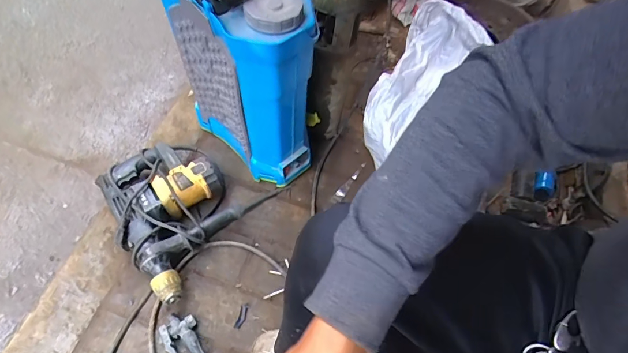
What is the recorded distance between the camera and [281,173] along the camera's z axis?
94.9 cm

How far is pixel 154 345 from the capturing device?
754 mm

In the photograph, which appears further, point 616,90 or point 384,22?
point 384,22

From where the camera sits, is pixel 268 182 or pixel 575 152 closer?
pixel 575 152

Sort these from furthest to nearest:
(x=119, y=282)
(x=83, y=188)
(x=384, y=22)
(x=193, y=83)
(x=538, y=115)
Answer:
(x=384, y=22) > (x=83, y=188) > (x=193, y=83) > (x=119, y=282) > (x=538, y=115)

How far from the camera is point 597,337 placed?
1.070 feet

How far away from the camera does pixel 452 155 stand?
0.809 feet

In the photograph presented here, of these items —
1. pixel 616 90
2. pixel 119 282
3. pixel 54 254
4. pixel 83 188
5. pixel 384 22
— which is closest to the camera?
pixel 616 90

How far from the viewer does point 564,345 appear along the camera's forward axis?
40.2 cm

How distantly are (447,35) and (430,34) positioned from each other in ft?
0.164

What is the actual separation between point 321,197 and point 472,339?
2.080 feet

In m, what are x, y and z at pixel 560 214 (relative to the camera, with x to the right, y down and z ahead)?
(0.661, 0.101, 1.004)

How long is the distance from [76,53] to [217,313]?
4.428 ft

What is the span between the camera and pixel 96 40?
1.622 metres

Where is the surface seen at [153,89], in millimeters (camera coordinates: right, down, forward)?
(-629, -341, 1472)

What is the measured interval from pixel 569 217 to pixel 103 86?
1639 millimetres

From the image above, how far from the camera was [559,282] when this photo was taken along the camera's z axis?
0.434 m

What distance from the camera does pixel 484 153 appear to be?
0.247 metres

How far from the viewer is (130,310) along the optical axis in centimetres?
79.0

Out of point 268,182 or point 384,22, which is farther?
point 384,22

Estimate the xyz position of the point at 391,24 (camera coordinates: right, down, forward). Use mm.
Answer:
(294, -580, 1429)

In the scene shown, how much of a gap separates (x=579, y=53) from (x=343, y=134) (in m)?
0.880

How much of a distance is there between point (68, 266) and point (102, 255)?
0.073m
